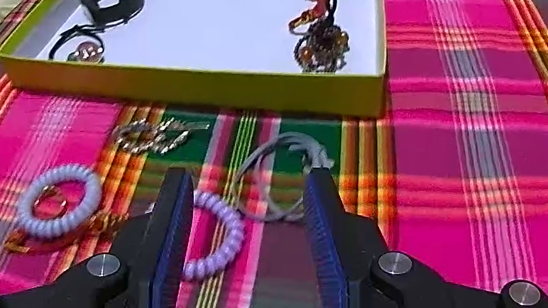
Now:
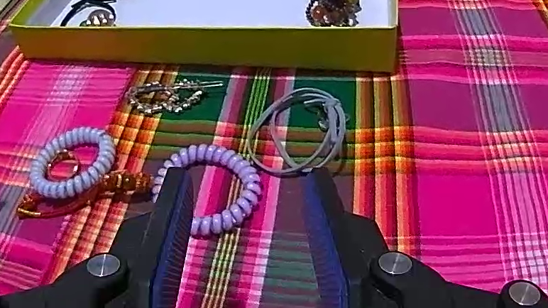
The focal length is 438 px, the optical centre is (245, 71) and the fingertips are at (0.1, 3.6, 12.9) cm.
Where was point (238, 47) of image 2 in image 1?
[225, 89]
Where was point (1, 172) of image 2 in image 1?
out of view
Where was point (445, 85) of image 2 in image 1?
[430, 131]
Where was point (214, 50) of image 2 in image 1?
[201, 91]
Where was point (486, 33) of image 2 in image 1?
[474, 76]
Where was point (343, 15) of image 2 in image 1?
[331, 57]
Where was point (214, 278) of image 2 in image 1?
out of view
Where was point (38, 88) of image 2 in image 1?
[26, 120]
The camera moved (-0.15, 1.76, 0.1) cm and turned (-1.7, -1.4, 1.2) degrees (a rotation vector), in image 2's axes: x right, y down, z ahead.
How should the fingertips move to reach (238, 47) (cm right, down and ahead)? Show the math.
In image 1: (225, 89)
Lens distortion: small
With the camera's turn undone = (225, 89) rotated by (1.7, 1.4, -1.2) degrees = (236, 76)
Parallax in y = 76 − 47 = 29 px
Pixels from centre = 76 − 71 = 5 px
Depth = (focal length × move down − pixels from centre × move ahead) / parallax = (438 × 1.76 − 5 × 0.1) / 29 = (770.88 − 0.5) / 29 = 770.38 / 29 = 26.6 cm
Right of the camera = (x − centre x) × depth / focal length = (238 − 245) × 26.6 / 438 = -0.4 cm
Down from the camera = (y − centre y) × depth / focal length = (47 − 71) × 26.6 / 438 = -1.5 cm
Offset = (right, down, depth) − fingertips = (-0.4, -1.5, 26.6) − (0.1, 3.6, 12.9) = (-0.5, -5.1, 13.7) cm
Between the fingers? no
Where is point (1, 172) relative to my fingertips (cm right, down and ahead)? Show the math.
In image 1: out of view, so can't triangulate
Depth by eye ≈ 24.0 cm
Right of the camera ≈ -15.4 cm
Down from the camera ≈ 6.3 cm
Offset = (right, down, depth) − fingertips = (-15.4, 6.3, 24.0) − (0.1, 3.6, 12.9) = (-15.5, 2.7, 11.1) cm
Between the fingers? no
